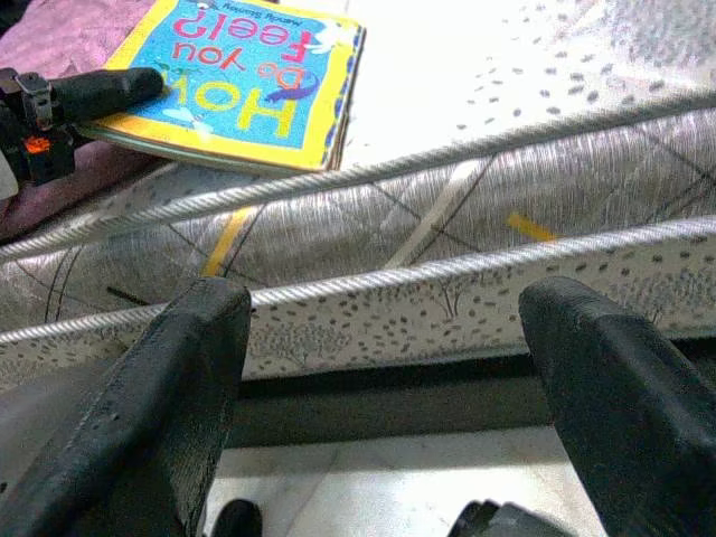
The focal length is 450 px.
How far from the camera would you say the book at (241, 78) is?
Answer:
About 33.5 cm.
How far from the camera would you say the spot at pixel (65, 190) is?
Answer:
About 34.0 cm.
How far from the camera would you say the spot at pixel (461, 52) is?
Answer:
About 33.2 cm.
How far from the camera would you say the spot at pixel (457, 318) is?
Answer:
About 34.1 cm.
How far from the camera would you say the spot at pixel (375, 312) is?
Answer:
About 34.1 cm.
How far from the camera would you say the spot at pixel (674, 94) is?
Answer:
About 24.5 cm.
